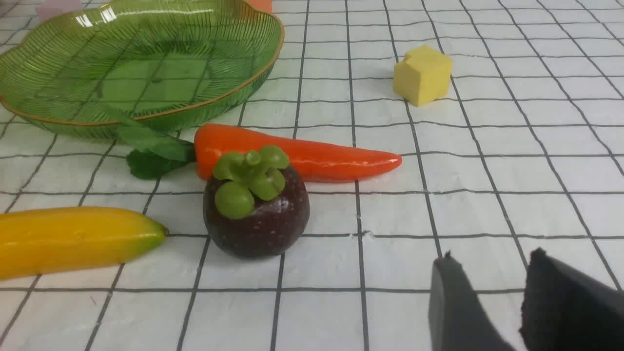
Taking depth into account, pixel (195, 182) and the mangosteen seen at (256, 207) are 10.8 cm apart.
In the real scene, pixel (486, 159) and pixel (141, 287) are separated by 26.6 cm, point to point.
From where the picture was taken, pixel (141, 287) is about 26.9 cm away.
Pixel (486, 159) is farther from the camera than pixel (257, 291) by 8.5 cm.
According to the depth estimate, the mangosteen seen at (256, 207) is 24.7 cm from the camera.
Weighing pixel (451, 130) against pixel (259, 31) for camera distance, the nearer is pixel (451, 130).
